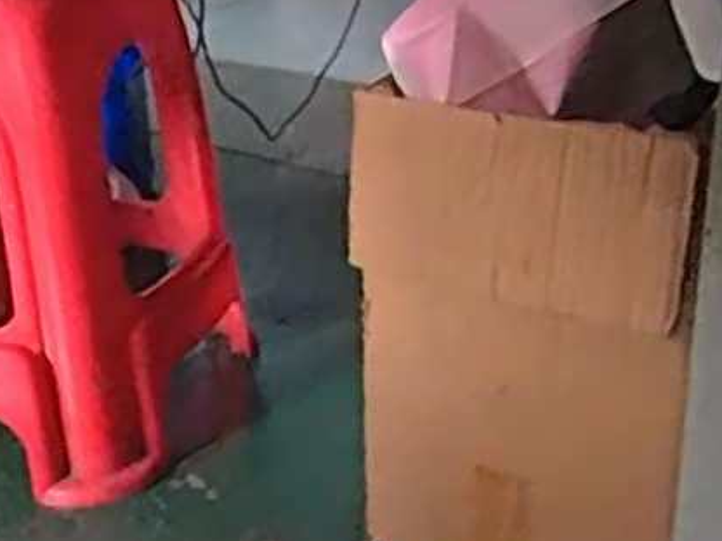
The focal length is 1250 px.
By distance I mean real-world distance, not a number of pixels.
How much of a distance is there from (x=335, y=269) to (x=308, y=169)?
190 mm

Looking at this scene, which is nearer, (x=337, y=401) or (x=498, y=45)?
(x=498, y=45)

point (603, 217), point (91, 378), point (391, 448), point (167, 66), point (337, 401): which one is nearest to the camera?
point (603, 217)

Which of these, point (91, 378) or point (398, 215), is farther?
point (91, 378)

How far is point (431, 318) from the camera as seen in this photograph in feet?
2.919

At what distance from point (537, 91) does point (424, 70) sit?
0.286 ft

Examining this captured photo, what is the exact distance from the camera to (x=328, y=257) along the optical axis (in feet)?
7.118

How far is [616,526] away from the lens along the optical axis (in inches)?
34.17

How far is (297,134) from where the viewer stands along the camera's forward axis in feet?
7.365

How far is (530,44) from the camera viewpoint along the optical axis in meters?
0.872

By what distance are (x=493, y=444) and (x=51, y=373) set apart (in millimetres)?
419

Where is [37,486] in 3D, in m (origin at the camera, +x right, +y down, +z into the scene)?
(-0.281, 0.188, 1.100)

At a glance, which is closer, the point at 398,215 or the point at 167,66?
the point at 398,215

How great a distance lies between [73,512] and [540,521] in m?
0.428

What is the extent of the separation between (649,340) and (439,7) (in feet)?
0.932

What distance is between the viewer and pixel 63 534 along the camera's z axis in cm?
107.1

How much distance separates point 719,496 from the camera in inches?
11.71

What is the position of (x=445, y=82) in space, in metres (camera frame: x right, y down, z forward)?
(0.059, -0.132, 0.873)

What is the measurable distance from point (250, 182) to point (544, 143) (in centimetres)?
152.5

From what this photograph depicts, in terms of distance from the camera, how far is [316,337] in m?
2.167

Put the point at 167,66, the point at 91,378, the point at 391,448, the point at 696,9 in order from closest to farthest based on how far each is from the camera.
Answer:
the point at 696,9 → the point at 391,448 → the point at 91,378 → the point at 167,66

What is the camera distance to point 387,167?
2.865 feet

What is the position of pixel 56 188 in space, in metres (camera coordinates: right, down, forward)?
(-0.254, -0.069, 1.057)
